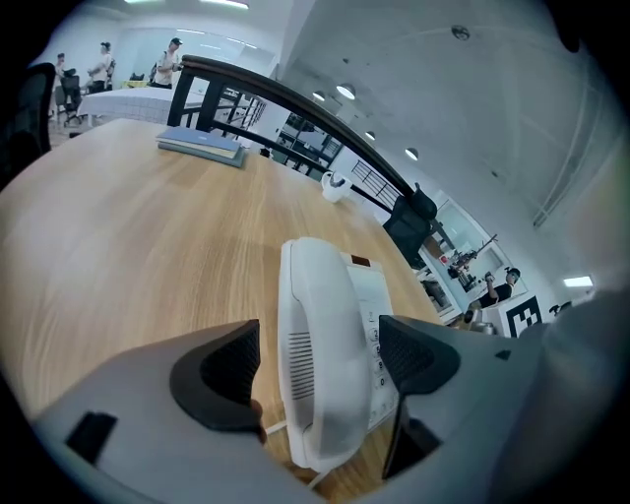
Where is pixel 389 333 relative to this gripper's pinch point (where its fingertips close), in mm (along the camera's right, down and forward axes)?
(35, -3, -35)

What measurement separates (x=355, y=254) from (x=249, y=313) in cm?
27.2

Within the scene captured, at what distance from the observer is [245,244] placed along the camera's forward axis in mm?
194

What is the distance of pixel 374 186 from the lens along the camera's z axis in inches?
220.61

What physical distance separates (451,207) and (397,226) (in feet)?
17.255

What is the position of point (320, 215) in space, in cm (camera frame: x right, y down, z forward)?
(1.2, -8.6, 38.3)

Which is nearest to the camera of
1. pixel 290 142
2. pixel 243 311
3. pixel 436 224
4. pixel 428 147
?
pixel 243 311

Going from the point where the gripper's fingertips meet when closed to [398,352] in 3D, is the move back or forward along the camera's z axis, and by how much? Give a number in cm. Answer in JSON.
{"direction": "back", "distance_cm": 4.7}

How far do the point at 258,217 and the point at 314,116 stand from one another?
565 millimetres

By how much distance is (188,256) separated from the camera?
5.38 inches

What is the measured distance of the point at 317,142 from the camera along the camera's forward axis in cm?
528.3

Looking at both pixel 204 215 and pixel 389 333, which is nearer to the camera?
pixel 389 333

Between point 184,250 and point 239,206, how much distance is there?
127 mm

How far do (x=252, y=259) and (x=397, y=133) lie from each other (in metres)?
6.010

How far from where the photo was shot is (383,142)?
4.659 metres

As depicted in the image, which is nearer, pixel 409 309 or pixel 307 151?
pixel 409 309

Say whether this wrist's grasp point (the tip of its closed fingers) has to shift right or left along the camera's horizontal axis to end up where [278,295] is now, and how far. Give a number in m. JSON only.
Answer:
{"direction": "left", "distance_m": 0.054}

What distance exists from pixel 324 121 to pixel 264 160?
33.7cm

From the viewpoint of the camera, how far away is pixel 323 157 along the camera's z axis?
18.484 ft

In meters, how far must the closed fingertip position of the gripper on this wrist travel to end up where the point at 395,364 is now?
0.060

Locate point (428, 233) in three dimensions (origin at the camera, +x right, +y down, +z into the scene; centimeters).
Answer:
(93.1, -11.7, 105.1)

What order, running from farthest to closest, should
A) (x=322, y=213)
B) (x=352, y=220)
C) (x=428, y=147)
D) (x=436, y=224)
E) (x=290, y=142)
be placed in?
(x=290, y=142) → (x=428, y=147) → (x=436, y=224) → (x=352, y=220) → (x=322, y=213)

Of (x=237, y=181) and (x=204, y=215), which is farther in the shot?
(x=237, y=181)

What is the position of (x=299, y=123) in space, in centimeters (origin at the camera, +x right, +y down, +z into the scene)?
(-62.3, -483.6, 475.0)

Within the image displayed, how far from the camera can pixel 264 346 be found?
126mm

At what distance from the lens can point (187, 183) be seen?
19.7 cm

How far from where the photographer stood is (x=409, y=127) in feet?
10.821
